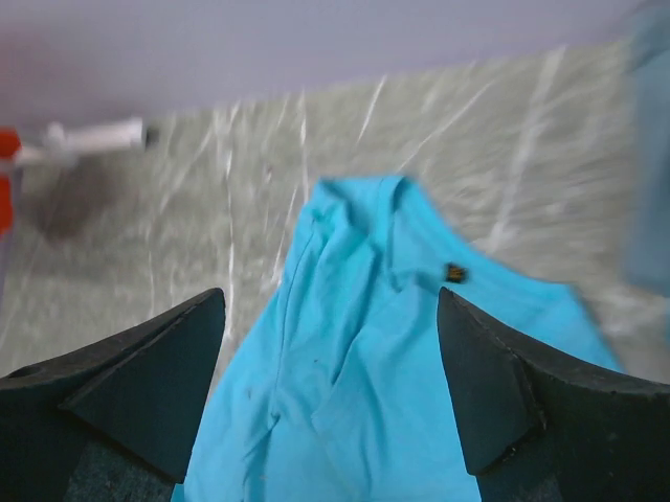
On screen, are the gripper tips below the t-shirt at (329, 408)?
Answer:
no
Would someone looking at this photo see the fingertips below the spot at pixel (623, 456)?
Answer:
no
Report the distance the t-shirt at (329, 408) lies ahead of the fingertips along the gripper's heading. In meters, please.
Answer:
0.042 m
